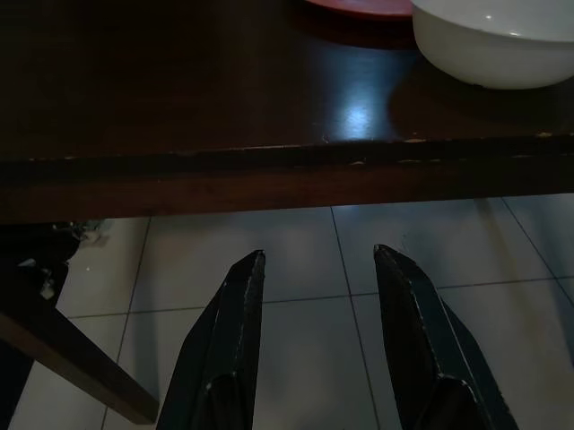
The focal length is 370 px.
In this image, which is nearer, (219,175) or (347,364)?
(219,175)

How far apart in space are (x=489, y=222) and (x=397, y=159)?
1047 mm

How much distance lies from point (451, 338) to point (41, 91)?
0.33 meters

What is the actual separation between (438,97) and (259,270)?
21.6 cm

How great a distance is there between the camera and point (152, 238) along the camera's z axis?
3.596 feet

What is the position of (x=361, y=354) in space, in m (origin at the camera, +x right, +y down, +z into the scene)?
(0.164, 0.329, 0.871)

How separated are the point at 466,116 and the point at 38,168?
0.28 m

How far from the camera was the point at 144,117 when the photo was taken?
257 millimetres

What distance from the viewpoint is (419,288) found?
84 mm

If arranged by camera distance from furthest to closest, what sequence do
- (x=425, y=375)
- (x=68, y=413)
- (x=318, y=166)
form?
(x=68, y=413)
(x=318, y=166)
(x=425, y=375)

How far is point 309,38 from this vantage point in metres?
0.34

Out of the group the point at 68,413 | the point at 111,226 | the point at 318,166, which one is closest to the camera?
the point at 318,166

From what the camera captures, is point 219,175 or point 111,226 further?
point 111,226

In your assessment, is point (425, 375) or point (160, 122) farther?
point (160, 122)

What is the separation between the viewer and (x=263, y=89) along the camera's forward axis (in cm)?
27.9

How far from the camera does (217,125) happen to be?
0.25 meters

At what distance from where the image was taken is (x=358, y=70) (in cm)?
29.7

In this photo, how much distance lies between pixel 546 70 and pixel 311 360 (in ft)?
2.51

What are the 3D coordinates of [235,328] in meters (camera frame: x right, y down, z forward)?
(-0.011, 0.023, 0.075)

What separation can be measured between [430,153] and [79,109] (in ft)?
0.81

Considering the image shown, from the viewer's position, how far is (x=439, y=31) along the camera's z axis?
10.08 inches

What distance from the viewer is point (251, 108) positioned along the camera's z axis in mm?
262

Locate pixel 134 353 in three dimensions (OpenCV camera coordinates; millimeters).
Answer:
(-366, 326, 865)
